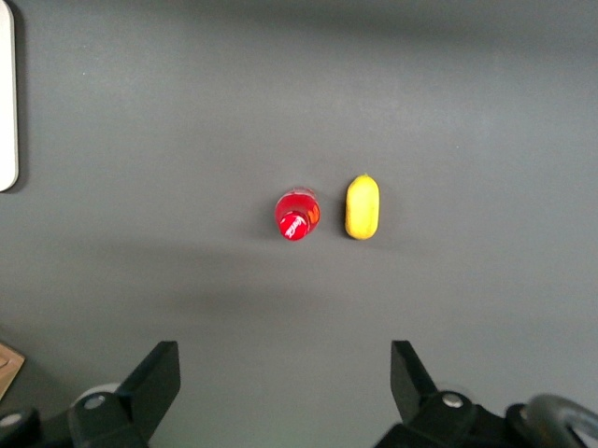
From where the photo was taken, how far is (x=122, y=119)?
50.0cm

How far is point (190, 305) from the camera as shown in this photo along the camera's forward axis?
54.5 centimetres

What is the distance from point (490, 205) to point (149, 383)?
51.1 cm

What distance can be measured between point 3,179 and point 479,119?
2.229 feet

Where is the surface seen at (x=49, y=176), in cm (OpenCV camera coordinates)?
(-36.8, -6.9, 51.6)

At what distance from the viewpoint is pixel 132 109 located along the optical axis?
0.497m

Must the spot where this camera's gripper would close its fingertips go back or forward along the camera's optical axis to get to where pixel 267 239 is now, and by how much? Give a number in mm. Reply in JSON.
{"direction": "forward", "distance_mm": 370}

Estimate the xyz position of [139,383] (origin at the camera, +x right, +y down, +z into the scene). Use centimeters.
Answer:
(-5.1, 4.9, 11.1)

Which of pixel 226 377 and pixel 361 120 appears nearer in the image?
pixel 361 120

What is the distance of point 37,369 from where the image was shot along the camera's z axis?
1.867 ft

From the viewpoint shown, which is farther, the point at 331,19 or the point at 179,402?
the point at 179,402

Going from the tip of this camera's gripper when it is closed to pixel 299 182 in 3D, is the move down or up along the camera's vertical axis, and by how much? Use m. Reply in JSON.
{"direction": "up", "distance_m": 0.113}

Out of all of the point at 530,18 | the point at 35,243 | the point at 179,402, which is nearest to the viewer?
the point at 530,18

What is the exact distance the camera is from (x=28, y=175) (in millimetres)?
516

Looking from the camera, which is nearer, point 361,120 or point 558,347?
point 361,120

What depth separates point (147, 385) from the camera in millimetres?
115

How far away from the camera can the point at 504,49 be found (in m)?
0.476

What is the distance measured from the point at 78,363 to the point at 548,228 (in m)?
0.745

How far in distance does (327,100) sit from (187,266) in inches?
12.33

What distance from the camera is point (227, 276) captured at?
1.760ft

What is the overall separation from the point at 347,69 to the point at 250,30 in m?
0.138

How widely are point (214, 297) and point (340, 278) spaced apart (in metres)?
0.192

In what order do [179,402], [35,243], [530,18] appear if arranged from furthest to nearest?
[179,402], [35,243], [530,18]

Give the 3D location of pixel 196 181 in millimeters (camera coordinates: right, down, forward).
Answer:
(-152, -61, 513)

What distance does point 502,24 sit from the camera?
1.544 feet

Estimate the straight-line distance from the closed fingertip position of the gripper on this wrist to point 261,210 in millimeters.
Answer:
374

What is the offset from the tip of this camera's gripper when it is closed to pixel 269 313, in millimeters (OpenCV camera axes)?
(-42, 81, 390)
